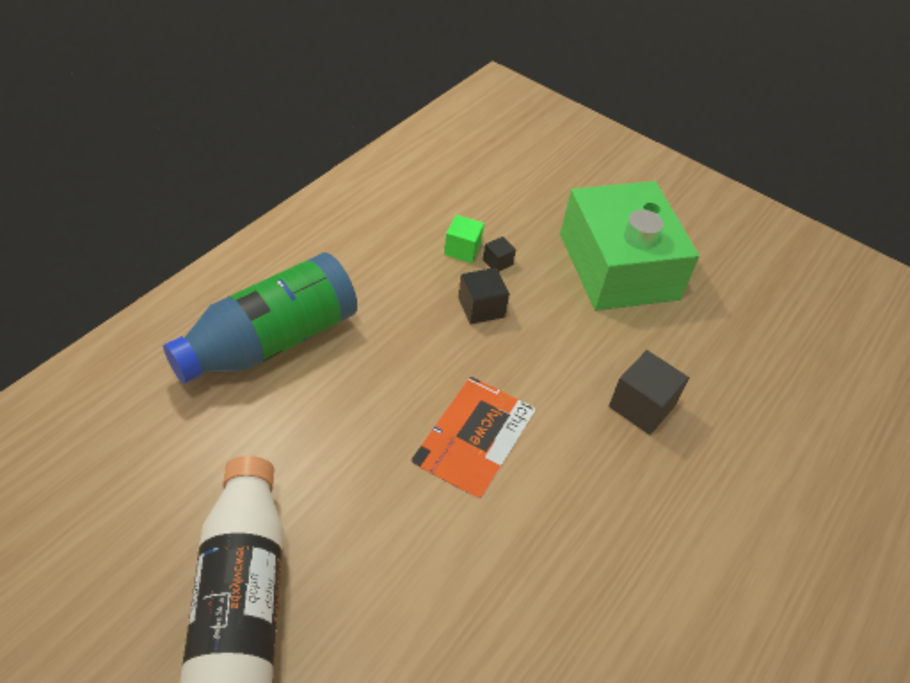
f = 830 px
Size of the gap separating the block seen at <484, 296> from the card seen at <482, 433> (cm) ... 5.1
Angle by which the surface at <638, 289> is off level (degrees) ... 90
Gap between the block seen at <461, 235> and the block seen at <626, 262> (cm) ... 7.1
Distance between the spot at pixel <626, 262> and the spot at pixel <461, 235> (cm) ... 13.4
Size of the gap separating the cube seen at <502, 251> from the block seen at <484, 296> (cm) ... 2.1
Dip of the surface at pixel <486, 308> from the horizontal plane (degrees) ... 90
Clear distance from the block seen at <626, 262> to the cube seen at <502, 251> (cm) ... 5.1
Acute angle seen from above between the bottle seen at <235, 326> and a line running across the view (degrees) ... 39
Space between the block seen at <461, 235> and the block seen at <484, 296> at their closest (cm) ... 3.4
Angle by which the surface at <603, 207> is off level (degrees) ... 0
